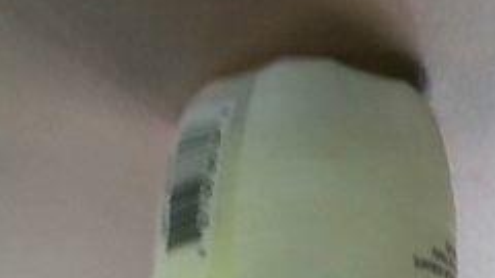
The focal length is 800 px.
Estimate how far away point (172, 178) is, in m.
0.19
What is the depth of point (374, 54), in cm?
19.9
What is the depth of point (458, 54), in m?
0.20
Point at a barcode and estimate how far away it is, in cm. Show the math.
Pixel: (203, 139)
Edge pixels: (183, 246), (201, 123)
Span in the image = √((201 − 183)² + (246 − 123)²) = 124 px
Real span ≈ 3.0 cm
Depth = focal length × real span / span in the image = 800 × 3.0 / 124 = 19.4 cm
